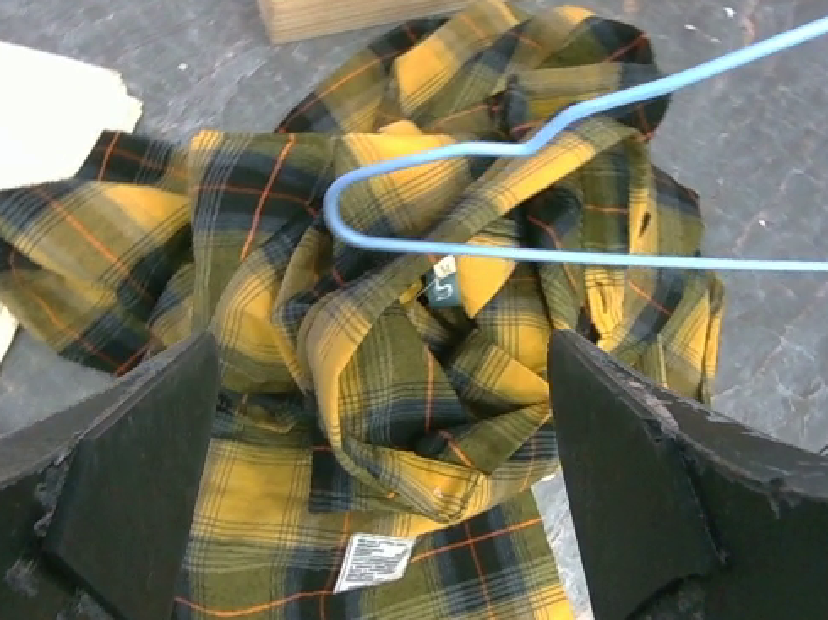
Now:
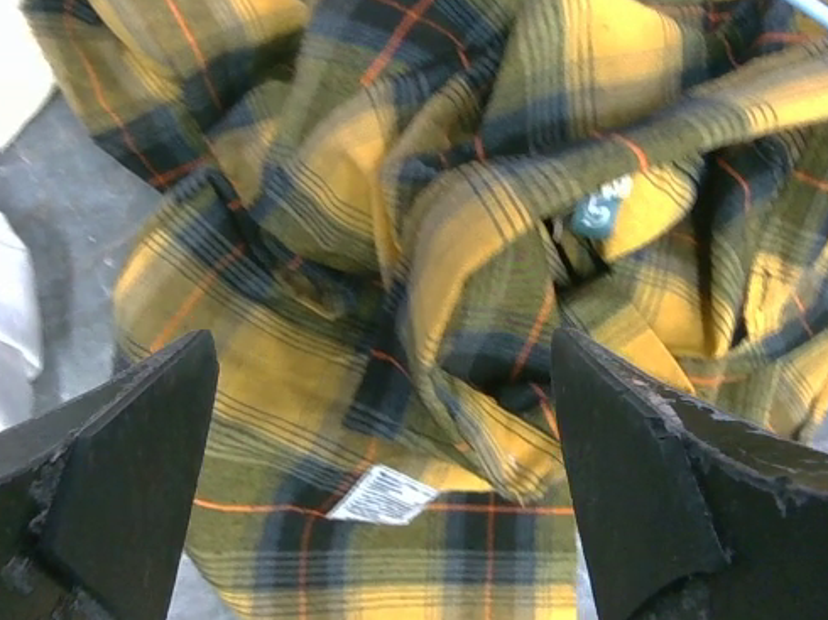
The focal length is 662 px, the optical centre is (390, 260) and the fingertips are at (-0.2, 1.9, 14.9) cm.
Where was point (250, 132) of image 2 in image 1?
[181, 310]
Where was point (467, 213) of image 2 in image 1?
[329, 332]
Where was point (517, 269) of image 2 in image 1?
[397, 350]
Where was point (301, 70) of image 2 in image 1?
[197, 259]
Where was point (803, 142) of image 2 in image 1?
[580, 183]
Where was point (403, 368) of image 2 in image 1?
[332, 452]
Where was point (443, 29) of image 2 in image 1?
[289, 196]
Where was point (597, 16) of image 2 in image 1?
[386, 158]
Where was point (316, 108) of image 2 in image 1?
[215, 284]
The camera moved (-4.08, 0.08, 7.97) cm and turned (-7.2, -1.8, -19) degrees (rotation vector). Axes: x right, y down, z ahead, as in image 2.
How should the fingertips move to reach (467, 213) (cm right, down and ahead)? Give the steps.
In image 1: (329, 332)
Lens distortion: small
Without the rotation = (329, 332) rotated by (7.2, 1.8, 19) degrees = (343, 230)
Shift in x = 343 - 467 = -124 px
Pixels from centre = 343 - 390 = -47 px
Depth = (focal length * move right - pixels from centre * move ahead) / shift = (662 * (-4.08) - (-47) * 7.97) / (-124) = (-2700.96 - (-374.59)) / (-124) = -2326.37 / (-124) = 18.8 cm
Right of the camera = (x - centre x) * depth / focal length = (467 - 390) * 18.8 / 662 = 2.2 cm
Down from the camera = (y - centre y) * depth / focal length = (213 - 260) * 18.8 / 662 = -1.3 cm
From the fingertips = (right, down, depth) - fingertips = (2.2, -1.3, 18.8) - (-0.2, 1.9, 14.9) = (2.4, -3.2, 3.9) cm
If I closed now, would that point be between the fingertips? no
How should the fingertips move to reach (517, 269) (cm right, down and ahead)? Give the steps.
In image 1: (397, 350)
Lens distortion: small
Without the rotation = (397, 350) rotated by (7.2, 1.8, 19) degrees = (401, 269)
Shift in x = 401 - 517 = -116 px
Pixels from centre = 401 - 390 = 11 px
Depth = (focal length * move right - pixels from centre * move ahead) / shift = (662 * (-4.08) - 11 * 7.97) / (-116) = (-2700.96 - 87.67) / (-116) = -2788.63 / (-116) = 24.0 cm
Right of the camera = (x - centre x) * depth / focal length = (517 - 390) * 24.0 / 662 = 4.6 cm
Down from the camera = (y - centre y) * depth / focal length = (269 - 260) * 24.0 / 662 = 0.3 cm
From the fingertips = (right, down, depth) - fingertips = (4.6, 0.3, 24.0) - (-0.2, 1.9, 14.9) = (4.8, -1.6, 9.1) cm
If I closed now, would that point be between the fingertips? no
